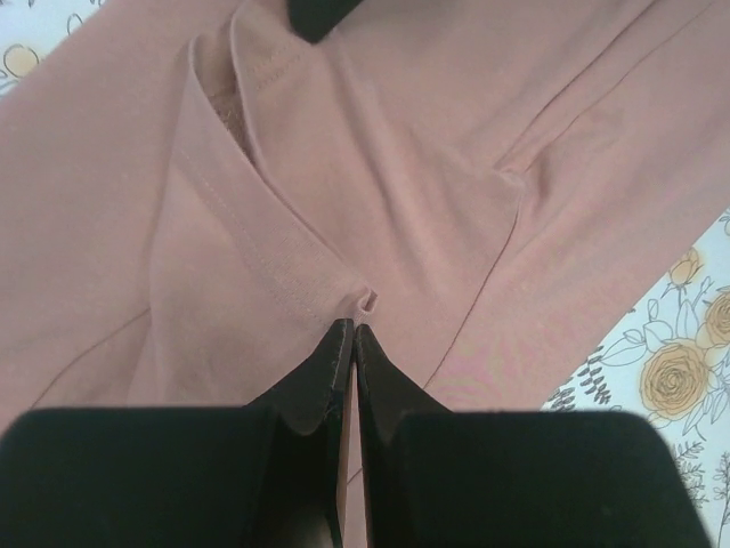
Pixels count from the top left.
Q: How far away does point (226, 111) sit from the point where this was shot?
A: 0.163 m.
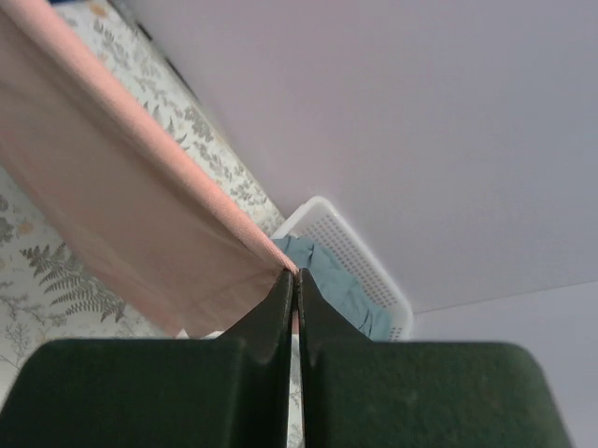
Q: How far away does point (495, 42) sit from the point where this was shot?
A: 0.469 m.
